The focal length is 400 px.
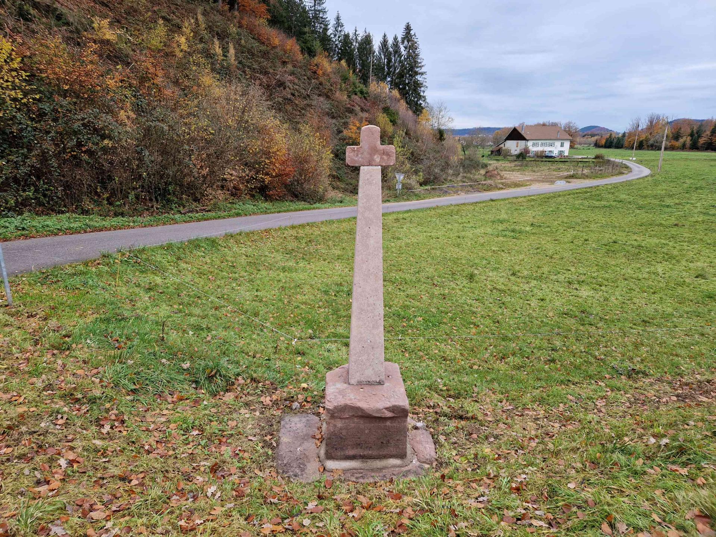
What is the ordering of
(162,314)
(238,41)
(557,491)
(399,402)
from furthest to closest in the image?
(238,41) > (162,314) > (399,402) > (557,491)

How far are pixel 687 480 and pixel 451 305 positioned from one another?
22.9ft

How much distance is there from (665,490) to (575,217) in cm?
2298

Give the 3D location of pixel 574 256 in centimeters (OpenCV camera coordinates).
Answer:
(824, -46, 1516)

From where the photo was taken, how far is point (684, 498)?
9.05 ft

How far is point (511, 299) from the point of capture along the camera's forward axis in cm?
1065

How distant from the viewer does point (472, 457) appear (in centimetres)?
448

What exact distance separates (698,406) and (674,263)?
37.0ft

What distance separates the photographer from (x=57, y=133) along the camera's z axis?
13188 mm

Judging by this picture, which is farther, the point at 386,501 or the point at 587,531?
the point at 386,501

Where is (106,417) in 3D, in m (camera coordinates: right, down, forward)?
(-2.84, 1.68, 4.48)

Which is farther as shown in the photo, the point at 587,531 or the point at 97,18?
the point at 97,18

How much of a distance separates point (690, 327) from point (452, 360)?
5.85 meters

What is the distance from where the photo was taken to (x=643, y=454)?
3.79m

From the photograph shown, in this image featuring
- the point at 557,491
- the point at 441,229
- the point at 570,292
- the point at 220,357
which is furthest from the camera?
the point at 441,229

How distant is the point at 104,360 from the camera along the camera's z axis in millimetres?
5422

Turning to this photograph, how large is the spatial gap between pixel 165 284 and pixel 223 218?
8.24 meters

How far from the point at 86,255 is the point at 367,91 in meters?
39.5

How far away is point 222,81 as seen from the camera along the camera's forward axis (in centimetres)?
2522

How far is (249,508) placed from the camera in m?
3.48

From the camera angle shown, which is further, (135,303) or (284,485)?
(135,303)

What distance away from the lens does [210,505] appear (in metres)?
3.45

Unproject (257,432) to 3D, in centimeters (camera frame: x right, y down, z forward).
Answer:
(-123, 202, 488)
